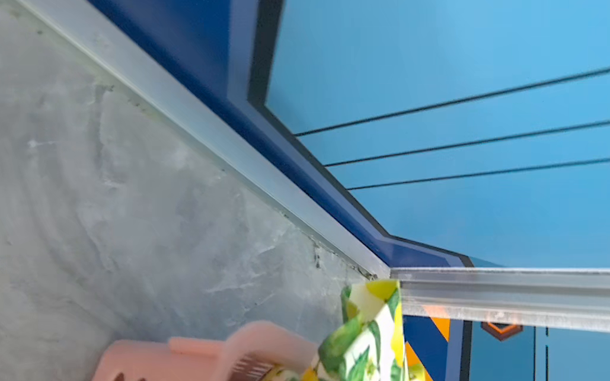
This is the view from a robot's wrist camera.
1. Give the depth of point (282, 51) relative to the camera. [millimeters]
212 millimeters.
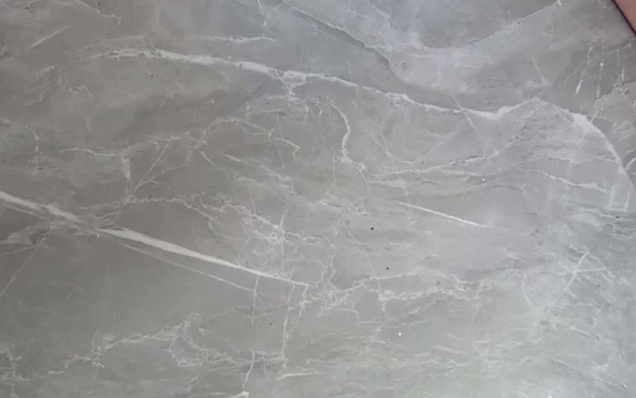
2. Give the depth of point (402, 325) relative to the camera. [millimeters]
266 millimeters.
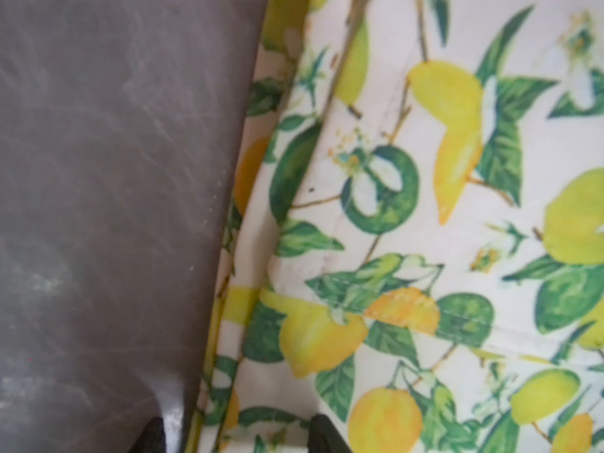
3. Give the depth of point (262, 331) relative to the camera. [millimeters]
85 millimeters.
